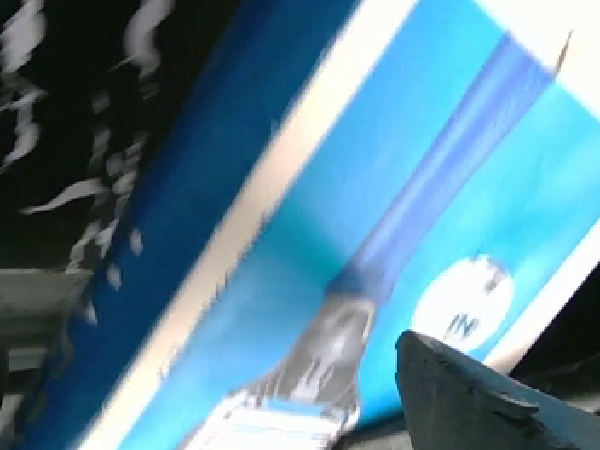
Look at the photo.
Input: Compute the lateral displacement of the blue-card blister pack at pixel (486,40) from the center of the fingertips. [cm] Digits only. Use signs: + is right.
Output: 5.2
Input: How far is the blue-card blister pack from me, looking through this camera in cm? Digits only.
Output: 12.1
